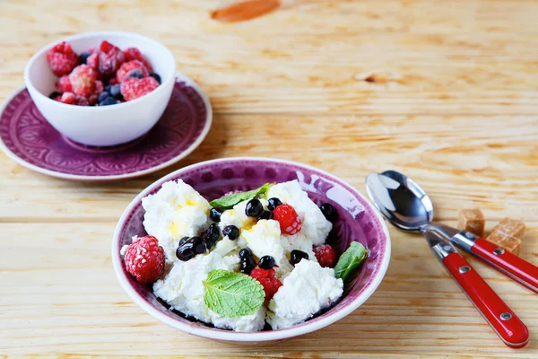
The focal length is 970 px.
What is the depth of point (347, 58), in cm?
92.5
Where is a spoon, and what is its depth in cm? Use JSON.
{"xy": [439, 240], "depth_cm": 67.6}
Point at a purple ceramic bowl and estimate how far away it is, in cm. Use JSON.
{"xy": [252, 179], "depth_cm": 68.5}
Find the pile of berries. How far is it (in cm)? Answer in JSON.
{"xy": [100, 74], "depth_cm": 78.8}
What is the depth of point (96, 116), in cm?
72.3
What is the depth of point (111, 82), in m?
0.784
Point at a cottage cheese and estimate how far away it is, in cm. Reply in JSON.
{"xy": [253, 235], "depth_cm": 60.5}
